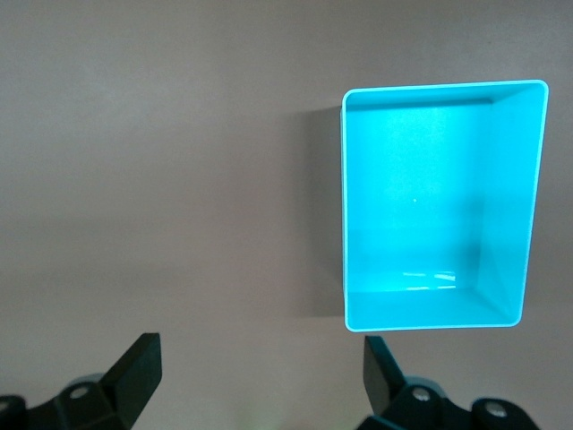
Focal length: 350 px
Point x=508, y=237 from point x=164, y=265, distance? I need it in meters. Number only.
0.525
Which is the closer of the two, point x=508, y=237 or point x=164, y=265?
point x=508, y=237
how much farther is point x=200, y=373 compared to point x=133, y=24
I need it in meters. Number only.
0.129
